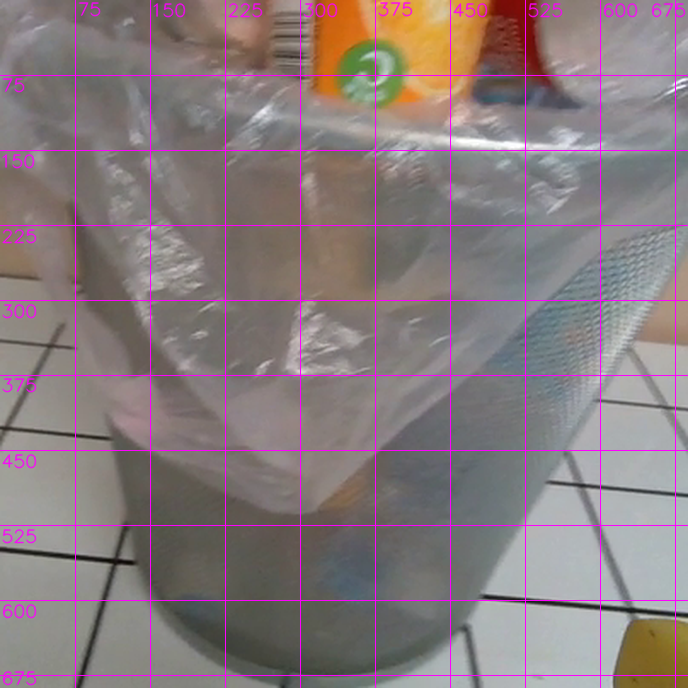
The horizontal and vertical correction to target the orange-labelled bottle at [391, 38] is 3 cm right and 8 cm up.
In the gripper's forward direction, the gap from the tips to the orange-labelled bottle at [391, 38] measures 11 cm.
